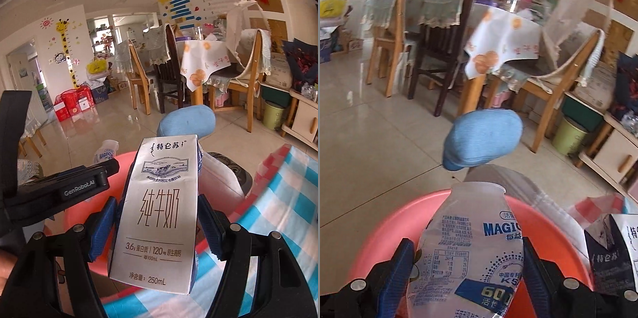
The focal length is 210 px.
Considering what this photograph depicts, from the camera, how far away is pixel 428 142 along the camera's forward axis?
3.740 ft

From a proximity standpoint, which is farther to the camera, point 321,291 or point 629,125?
point 629,125

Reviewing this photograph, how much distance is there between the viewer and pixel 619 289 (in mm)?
78

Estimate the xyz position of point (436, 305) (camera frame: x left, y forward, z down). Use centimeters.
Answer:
(1.9, 7.8, 6.5)

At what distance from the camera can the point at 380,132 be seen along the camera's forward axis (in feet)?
3.615

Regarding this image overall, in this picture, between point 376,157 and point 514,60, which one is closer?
point 376,157

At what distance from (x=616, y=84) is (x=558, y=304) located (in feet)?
4.944

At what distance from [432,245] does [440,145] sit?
106.5cm

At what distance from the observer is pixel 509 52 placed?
109.1 centimetres

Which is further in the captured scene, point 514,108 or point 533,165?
point 514,108

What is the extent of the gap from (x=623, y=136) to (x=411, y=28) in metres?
1.589

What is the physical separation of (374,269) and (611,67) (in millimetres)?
1679

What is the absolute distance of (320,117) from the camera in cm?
107.6

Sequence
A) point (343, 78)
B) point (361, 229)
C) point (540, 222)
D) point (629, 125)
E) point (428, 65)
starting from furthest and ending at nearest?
point (343, 78), point (428, 65), point (629, 125), point (361, 229), point (540, 222)

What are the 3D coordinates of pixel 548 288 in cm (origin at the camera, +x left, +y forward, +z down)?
(-2.8, 6.8, 4.8)

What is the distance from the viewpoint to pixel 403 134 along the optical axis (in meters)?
1.135

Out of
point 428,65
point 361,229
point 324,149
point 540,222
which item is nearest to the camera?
point 540,222

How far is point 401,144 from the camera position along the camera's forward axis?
42.13 inches

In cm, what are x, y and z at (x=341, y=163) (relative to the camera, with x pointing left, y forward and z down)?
(63.0, 84.5, 0.4)

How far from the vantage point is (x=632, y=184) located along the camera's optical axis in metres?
1.138

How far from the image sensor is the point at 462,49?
1.096 m

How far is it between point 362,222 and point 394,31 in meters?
1.230

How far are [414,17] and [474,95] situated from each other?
2.352 feet
